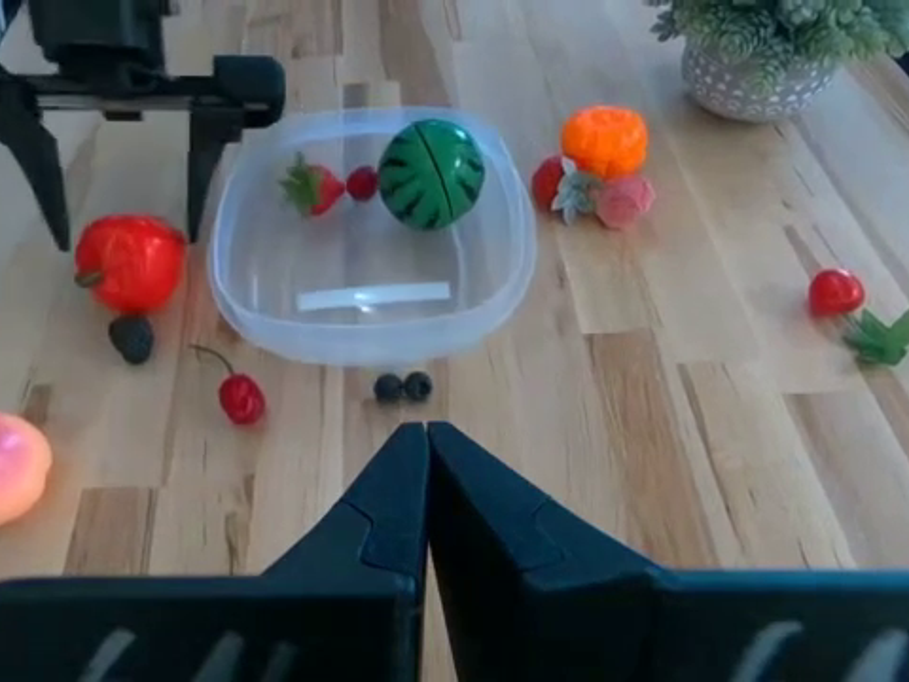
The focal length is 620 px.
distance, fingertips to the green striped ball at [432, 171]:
25.4 cm.
